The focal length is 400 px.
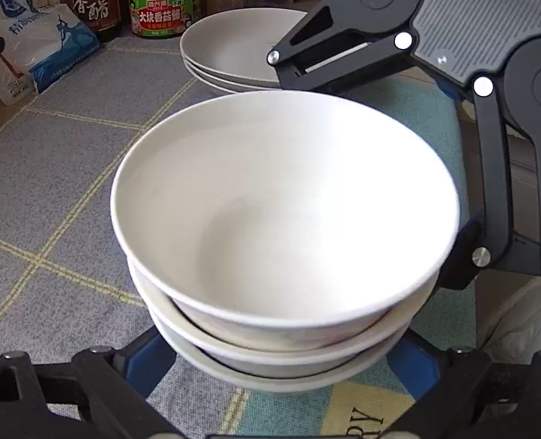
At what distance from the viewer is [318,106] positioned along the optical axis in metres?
0.162

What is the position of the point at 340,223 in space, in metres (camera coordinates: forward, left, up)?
(0.163, -0.028, -0.002)

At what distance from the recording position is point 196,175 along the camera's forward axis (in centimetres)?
15.5

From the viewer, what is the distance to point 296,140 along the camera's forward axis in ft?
0.552

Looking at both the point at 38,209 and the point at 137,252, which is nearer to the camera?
the point at 137,252

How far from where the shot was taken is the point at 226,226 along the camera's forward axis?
159mm

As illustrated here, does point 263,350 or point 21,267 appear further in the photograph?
point 21,267

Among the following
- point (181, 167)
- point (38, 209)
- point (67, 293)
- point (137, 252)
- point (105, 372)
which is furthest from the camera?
point (38, 209)

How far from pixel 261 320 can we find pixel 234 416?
0.378 ft

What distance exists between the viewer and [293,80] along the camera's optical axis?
0.611 feet

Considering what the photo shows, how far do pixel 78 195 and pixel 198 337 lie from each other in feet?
0.727

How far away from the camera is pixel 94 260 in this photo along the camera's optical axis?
0.234 m

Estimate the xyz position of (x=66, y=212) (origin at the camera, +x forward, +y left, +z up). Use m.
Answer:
(0.261, 0.143, 0.006)

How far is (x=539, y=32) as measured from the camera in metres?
0.113

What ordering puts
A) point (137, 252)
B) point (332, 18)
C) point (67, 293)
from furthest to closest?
point (67, 293) → point (332, 18) → point (137, 252)

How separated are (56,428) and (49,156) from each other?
299 millimetres

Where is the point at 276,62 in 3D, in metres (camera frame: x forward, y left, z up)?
(0.191, -0.003, 0.078)

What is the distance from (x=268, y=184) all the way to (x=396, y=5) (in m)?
0.095

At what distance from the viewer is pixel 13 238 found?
0.243 m

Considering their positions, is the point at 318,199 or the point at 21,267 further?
the point at 21,267

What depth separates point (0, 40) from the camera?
1.067ft

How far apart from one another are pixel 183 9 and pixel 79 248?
352 mm

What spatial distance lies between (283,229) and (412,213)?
0.170 ft
